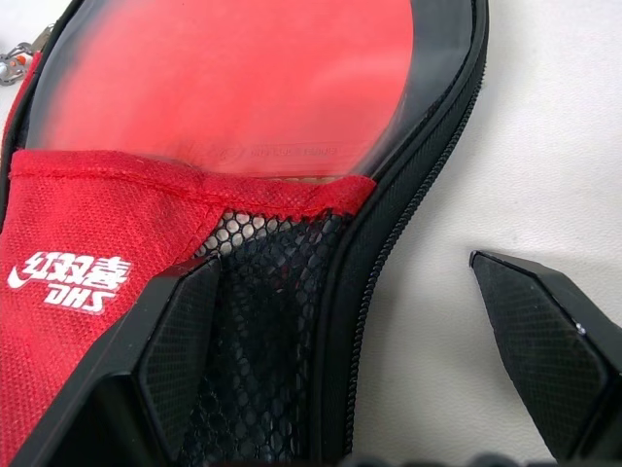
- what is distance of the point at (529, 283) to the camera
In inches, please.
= 3.0
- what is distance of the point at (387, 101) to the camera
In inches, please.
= 4.2
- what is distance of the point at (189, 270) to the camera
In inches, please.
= 3.2
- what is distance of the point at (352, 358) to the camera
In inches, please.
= 3.4
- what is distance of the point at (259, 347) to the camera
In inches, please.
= 3.4
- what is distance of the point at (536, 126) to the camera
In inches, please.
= 4.5
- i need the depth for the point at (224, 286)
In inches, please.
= 3.8
